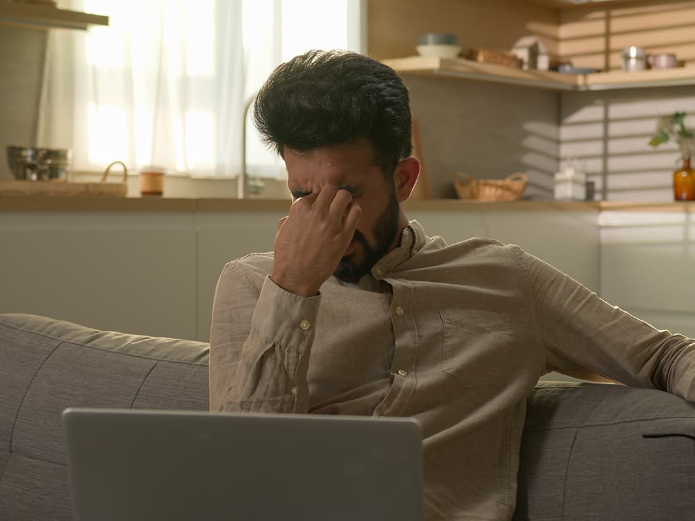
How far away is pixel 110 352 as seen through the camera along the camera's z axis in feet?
6.25

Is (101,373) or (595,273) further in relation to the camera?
(595,273)

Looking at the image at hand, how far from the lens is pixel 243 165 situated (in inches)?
155

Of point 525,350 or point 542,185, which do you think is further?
point 542,185

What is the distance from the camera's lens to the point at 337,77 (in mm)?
1645

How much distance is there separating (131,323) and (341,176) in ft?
6.10

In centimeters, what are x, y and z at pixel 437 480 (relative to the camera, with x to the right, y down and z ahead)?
(13, 32, 147)

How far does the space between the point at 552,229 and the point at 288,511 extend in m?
4.03

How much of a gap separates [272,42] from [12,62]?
1.15 metres

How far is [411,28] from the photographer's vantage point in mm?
5093

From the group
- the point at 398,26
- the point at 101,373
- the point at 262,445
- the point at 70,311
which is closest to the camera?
the point at 262,445

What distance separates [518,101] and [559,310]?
13.7 ft

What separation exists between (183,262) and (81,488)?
2.38 m

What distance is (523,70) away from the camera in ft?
17.1

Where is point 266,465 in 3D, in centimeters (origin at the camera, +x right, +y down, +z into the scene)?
(-8, 20, 99)

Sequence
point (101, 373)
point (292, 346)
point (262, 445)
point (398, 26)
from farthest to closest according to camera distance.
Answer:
point (398, 26) > point (101, 373) > point (292, 346) > point (262, 445)

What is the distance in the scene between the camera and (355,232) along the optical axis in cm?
163

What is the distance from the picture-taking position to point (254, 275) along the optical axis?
163 centimetres

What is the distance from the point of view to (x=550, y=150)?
19.4ft

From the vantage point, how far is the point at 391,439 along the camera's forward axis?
3.10 feet

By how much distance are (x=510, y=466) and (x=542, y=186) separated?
4.56 m

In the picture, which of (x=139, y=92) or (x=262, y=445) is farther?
(x=139, y=92)

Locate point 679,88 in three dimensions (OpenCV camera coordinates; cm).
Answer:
(180, -93, 550)
